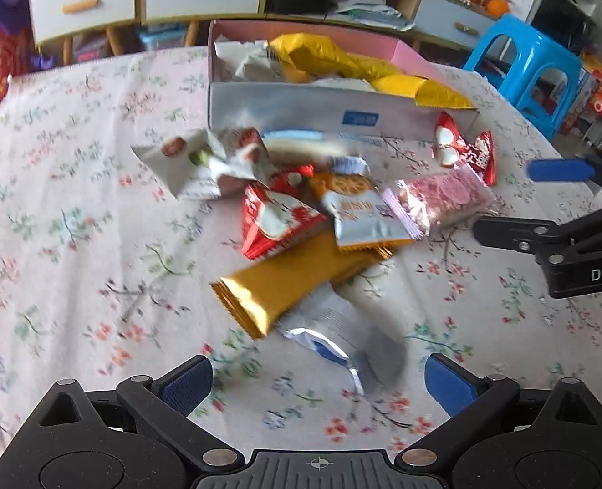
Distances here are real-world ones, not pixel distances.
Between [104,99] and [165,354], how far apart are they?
11.42 inches

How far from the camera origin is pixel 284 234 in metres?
0.181

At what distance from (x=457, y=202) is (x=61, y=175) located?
11.93 inches

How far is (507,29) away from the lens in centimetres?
85.9

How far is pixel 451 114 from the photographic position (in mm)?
280

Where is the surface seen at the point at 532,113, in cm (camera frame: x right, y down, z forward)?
(91.4, -55.6, 106.3)

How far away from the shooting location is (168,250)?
0.638ft

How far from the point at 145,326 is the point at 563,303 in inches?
11.67

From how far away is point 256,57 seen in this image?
25.4cm

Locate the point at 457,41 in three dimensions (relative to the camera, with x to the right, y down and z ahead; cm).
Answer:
(60.3, -83.3, 107.9)

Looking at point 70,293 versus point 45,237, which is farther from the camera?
point 45,237

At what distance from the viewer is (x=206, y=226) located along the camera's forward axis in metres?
0.208

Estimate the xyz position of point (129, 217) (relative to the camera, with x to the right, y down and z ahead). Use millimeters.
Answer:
(-114, -20, 206)

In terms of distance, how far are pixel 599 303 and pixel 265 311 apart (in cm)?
29.8

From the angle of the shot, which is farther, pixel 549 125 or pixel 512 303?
pixel 549 125

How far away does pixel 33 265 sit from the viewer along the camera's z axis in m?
0.172

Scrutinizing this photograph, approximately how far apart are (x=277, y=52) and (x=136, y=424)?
0.291 metres

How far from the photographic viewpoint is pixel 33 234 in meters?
0.186

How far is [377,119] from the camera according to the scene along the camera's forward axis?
277 millimetres

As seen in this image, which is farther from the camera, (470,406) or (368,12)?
(368,12)

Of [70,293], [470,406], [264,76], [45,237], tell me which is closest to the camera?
[470,406]

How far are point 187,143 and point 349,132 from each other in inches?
6.00

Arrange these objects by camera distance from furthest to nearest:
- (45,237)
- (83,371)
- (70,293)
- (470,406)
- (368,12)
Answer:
(368,12) > (45,237) > (70,293) > (83,371) > (470,406)
